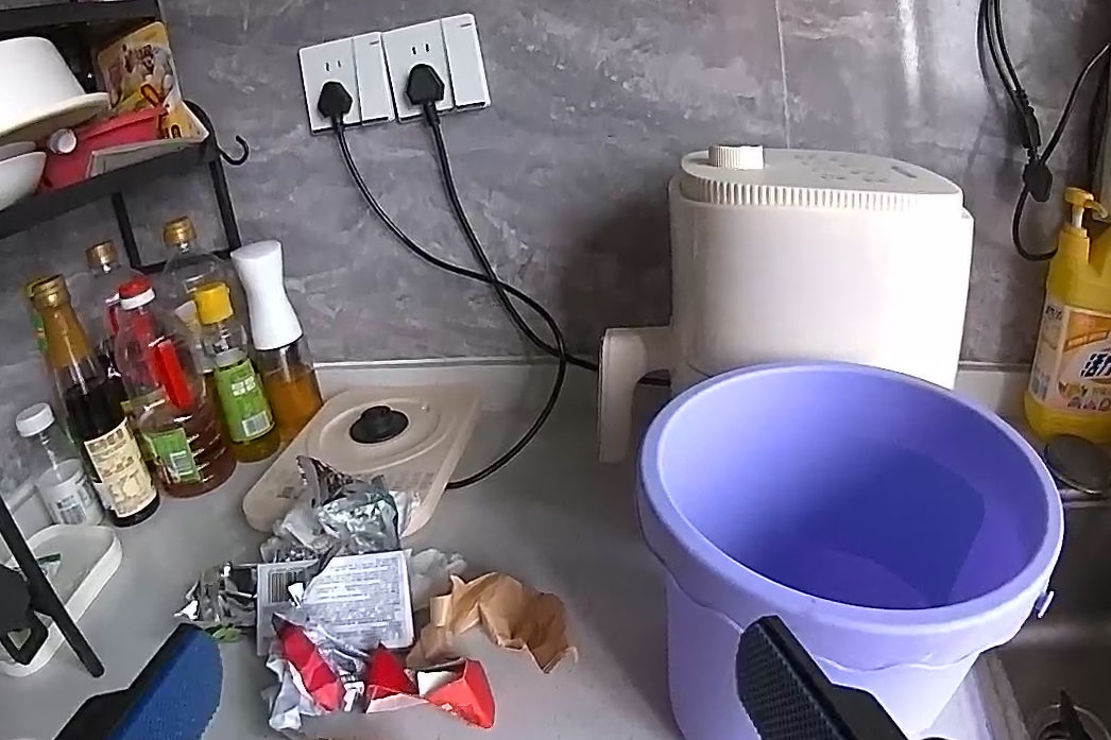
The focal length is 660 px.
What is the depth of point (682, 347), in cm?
41.1
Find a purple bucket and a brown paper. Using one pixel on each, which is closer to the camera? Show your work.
Purple bucket: pixel (868, 506), depth ≈ 32.7 cm
Brown paper: pixel (519, 617), depth ≈ 40.6 cm
Compare the depths: 32.7 < 40.6
Closer to the camera: purple bucket
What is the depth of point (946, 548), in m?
0.282
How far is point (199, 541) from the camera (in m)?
0.542
